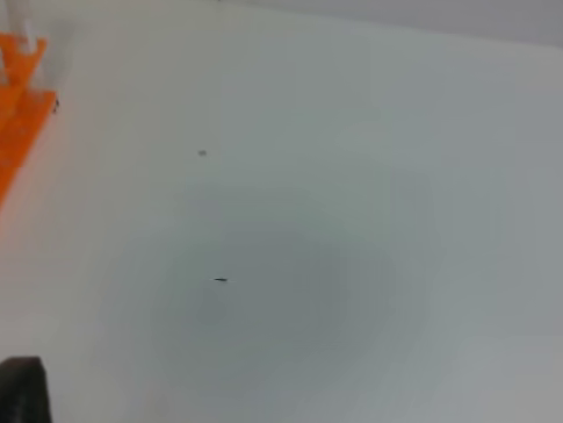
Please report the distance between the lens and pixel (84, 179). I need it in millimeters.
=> I'd estimate 532 millimeters.
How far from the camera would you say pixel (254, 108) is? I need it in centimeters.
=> I'd estimate 60.9 centimeters.
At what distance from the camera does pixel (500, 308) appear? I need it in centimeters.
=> Close to 48.8 centimeters.
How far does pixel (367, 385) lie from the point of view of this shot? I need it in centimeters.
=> Roughly 43.7 centimeters from the viewpoint.
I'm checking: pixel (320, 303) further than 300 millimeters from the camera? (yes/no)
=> Yes
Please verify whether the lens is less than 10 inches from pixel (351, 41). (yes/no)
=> No
